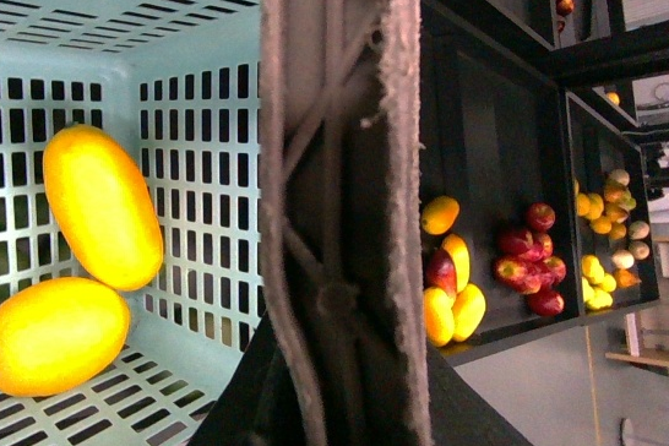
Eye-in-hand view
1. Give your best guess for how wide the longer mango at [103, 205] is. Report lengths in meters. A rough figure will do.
0.06 m
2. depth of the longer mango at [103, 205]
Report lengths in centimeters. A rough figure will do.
29 cm
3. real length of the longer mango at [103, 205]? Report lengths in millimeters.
110 mm
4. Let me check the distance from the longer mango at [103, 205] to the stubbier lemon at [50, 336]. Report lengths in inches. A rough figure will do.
3 in
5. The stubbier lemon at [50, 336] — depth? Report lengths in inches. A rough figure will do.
11 in
